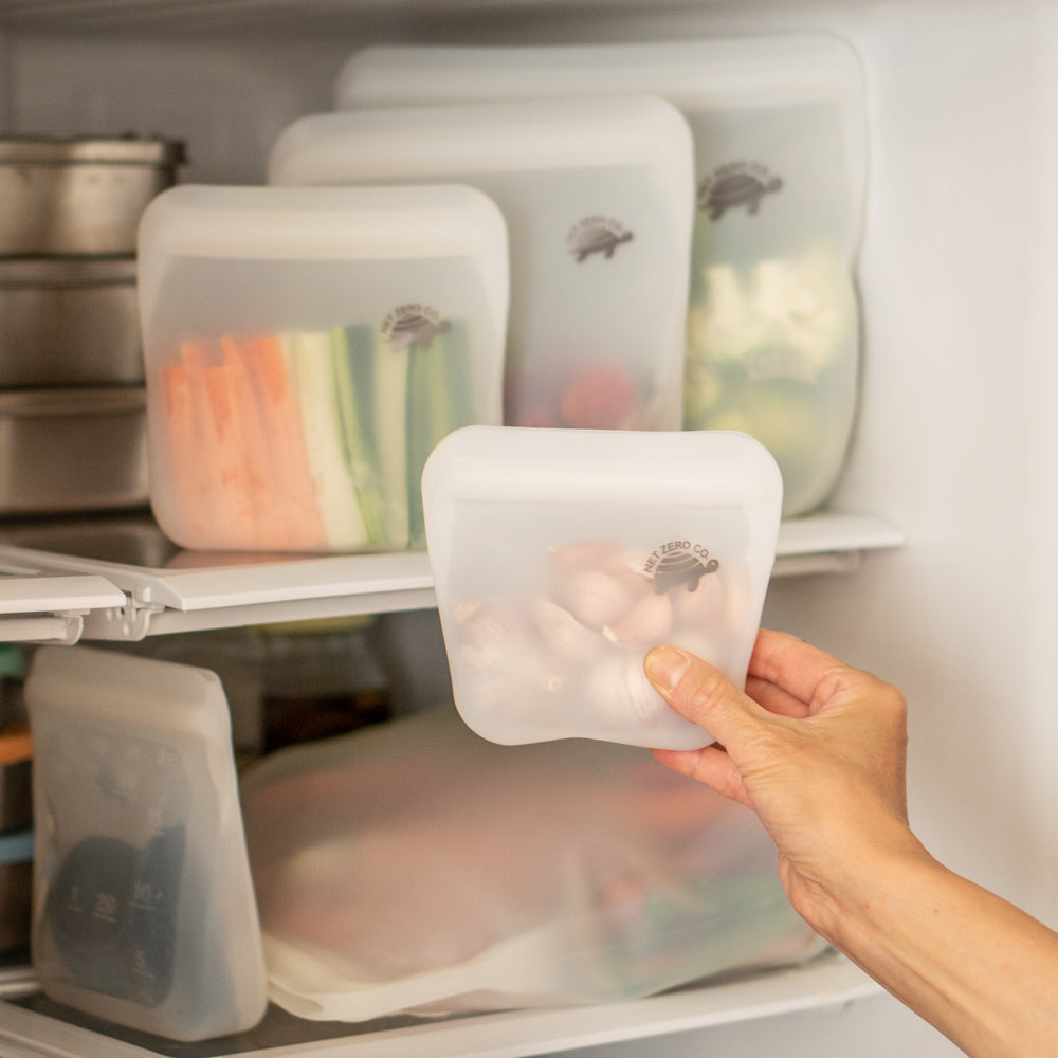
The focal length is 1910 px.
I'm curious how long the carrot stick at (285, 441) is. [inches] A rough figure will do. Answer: That's around 4 inches.
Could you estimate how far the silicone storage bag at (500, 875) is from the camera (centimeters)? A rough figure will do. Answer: That's 82 centimeters.
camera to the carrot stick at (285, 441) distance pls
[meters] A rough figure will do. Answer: About 0.80 meters from the camera.
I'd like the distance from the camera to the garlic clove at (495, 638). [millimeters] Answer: It's roughly 715 millimeters from the lens.
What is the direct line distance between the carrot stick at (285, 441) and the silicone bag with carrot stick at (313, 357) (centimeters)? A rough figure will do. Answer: roughly 4 centimeters
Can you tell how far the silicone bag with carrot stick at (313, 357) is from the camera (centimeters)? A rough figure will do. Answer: About 80 centimeters from the camera.
